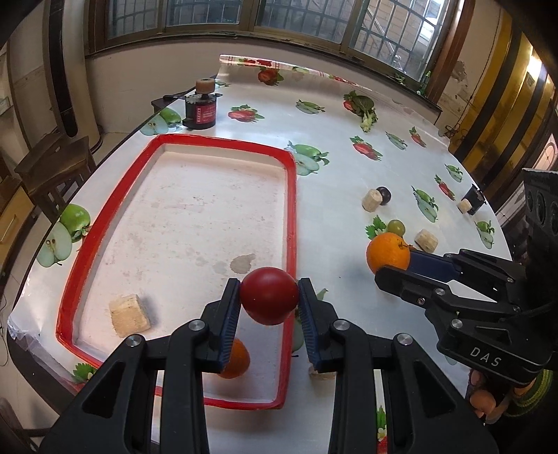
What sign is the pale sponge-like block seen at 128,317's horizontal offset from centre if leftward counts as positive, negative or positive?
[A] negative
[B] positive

B

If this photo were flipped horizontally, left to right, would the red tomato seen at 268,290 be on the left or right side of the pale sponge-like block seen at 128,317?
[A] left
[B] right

A

